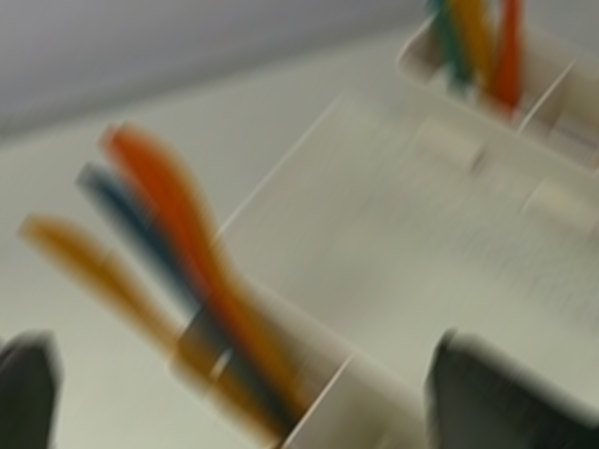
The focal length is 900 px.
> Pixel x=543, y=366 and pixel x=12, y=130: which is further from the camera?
Pixel x=12, y=130
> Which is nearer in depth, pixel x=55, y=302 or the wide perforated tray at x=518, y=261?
The wide perforated tray at x=518, y=261
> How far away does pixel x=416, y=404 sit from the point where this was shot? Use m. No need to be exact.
0.32 metres
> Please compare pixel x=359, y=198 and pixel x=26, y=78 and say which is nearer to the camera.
Pixel x=359, y=198
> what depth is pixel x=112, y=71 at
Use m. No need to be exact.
0.63 metres
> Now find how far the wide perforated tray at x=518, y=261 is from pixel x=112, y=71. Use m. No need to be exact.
0.32 metres
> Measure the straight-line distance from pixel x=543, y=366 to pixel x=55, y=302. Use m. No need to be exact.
0.28 metres
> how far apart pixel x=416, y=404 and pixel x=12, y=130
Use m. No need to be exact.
0.42 metres
